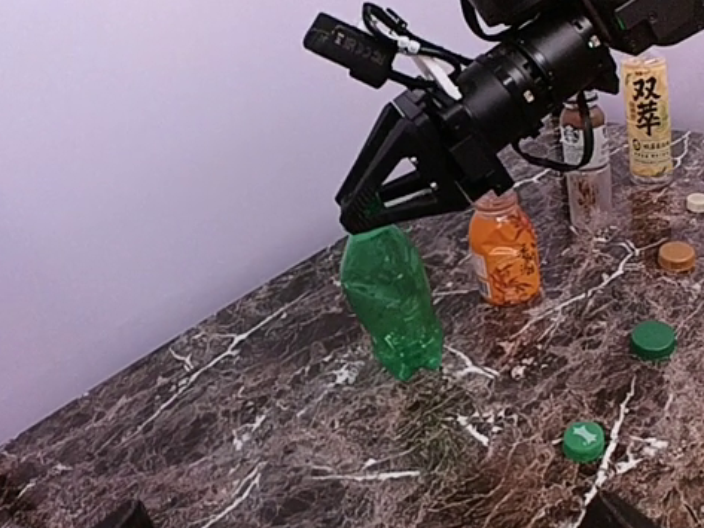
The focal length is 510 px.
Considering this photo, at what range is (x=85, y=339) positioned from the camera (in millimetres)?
587

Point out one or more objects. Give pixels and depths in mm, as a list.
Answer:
- green bottle [393, 296]: 366 mm
- table [267, 497]: 368 mm

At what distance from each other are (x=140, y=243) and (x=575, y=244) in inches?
20.50

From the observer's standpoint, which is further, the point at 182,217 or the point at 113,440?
the point at 182,217

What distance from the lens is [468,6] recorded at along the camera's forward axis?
1.005 feet

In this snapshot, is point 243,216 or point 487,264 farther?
point 243,216

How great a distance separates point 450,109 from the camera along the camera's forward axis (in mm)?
268

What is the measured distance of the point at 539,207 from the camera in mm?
641

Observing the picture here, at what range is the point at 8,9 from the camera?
43.8 cm

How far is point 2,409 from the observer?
0.54 metres

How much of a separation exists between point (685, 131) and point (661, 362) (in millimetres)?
566

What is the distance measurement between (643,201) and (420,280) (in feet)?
1.28

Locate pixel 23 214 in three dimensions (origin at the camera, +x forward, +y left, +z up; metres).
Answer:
(0.509, 0.384, 0.056)

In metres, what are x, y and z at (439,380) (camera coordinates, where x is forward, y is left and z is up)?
(0.429, -0.076, -0.100)

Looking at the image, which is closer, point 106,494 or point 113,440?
point 106,494

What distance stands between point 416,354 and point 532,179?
428mm

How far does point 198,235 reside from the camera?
64.5 centimetres

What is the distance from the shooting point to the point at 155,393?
1.727ft
